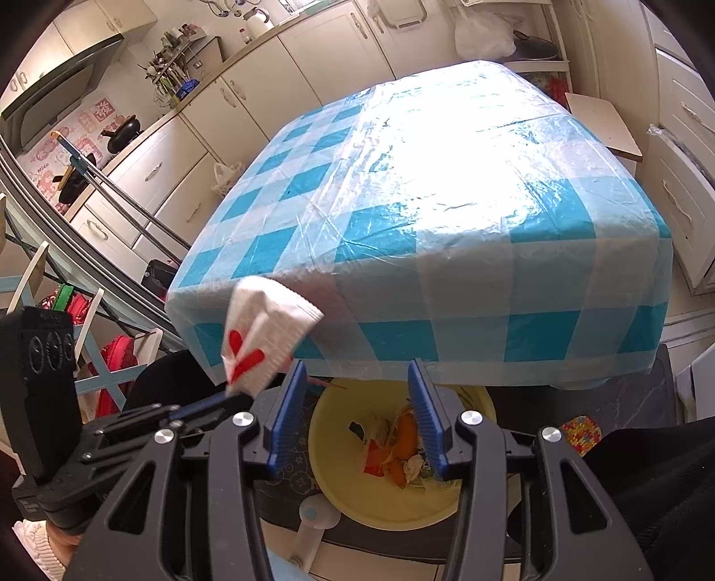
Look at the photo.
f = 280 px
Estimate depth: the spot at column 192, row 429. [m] 0.132
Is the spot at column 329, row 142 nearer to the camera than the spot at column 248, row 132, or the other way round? spot at column 329, row 142
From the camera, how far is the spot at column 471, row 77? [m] 0.298
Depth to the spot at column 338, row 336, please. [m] 0.224
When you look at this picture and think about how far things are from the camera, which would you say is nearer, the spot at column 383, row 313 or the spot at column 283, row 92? spot at column 383, row 313
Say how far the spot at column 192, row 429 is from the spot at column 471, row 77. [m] 0.538
